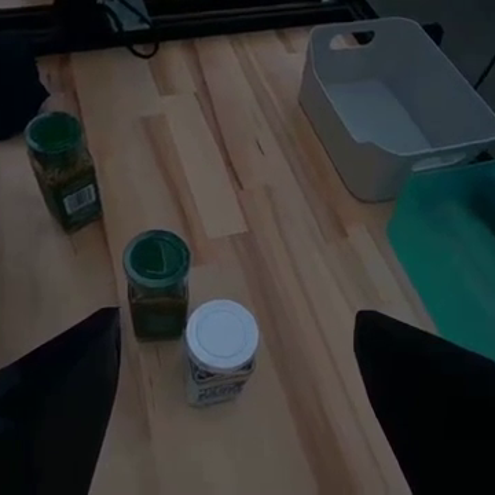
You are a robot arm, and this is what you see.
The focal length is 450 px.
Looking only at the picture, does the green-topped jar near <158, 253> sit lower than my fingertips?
No.
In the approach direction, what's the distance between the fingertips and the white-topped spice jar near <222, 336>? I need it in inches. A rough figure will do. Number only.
6
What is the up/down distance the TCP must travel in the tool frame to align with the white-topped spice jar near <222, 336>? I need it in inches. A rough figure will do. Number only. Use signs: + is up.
-4
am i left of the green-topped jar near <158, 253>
No.
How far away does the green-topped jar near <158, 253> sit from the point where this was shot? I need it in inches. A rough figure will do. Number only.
12
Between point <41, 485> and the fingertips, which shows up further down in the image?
Point <41, 485>.
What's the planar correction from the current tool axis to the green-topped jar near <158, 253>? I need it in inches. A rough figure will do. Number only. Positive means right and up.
(-2, -2)
